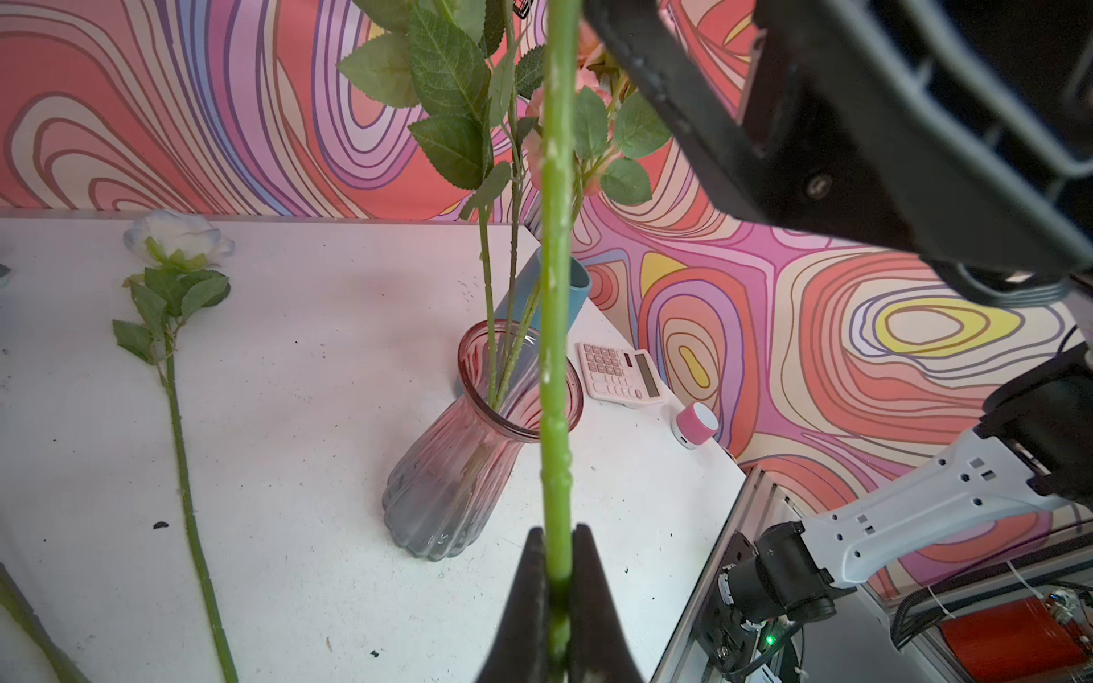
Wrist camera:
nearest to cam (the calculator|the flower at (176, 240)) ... The flower.
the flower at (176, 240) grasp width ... 0.06 metres.
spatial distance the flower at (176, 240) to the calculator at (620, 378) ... 0.61 metres.
